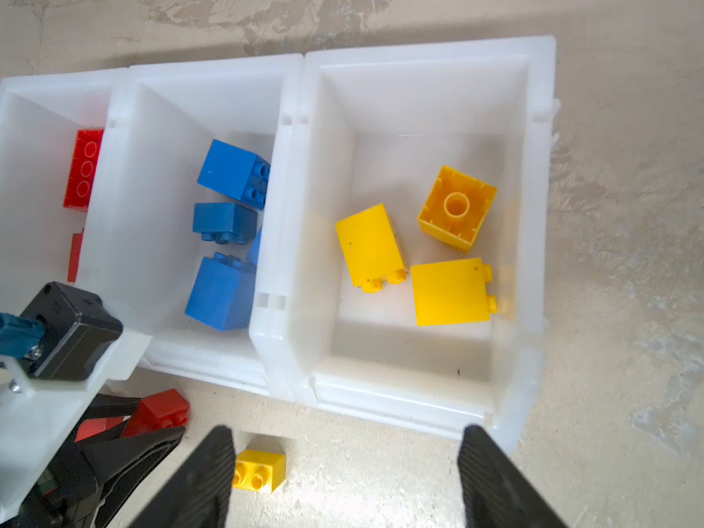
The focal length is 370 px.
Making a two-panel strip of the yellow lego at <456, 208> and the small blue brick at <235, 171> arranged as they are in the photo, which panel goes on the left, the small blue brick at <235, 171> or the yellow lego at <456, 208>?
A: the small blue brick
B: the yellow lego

A

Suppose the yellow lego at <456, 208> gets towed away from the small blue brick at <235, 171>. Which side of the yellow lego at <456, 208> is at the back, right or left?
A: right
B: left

B

